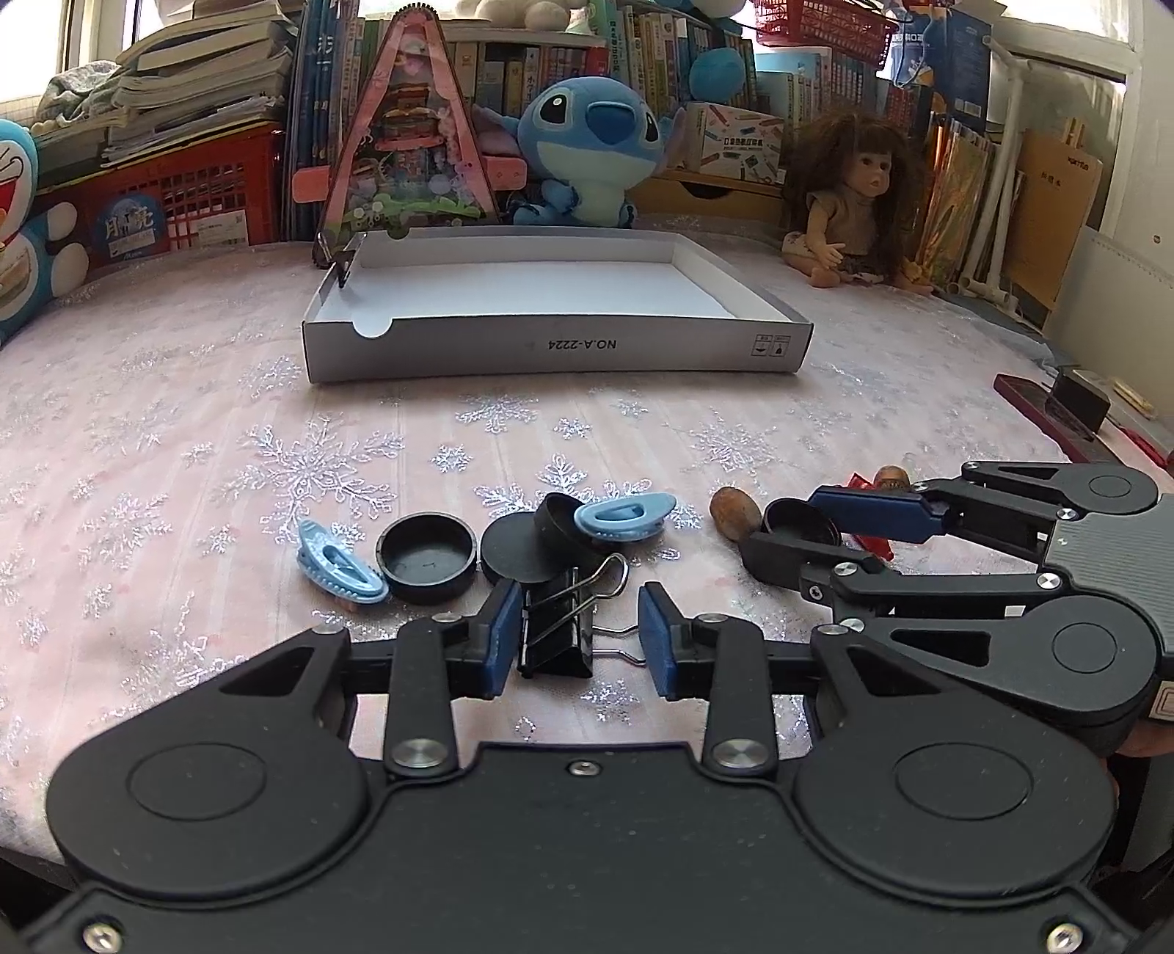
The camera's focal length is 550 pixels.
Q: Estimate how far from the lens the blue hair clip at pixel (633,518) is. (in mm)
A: approx. 196 mm
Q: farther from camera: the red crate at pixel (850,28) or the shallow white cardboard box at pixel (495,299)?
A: the red crate
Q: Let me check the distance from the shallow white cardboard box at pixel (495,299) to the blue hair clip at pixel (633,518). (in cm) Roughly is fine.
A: approx. 25 cm
